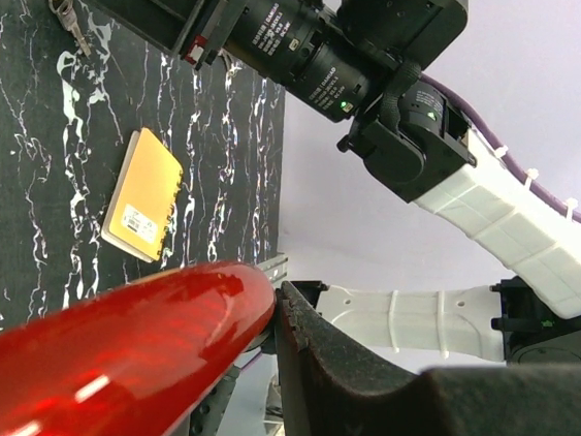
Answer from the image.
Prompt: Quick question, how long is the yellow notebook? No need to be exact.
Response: Roughly 11 centimeters.

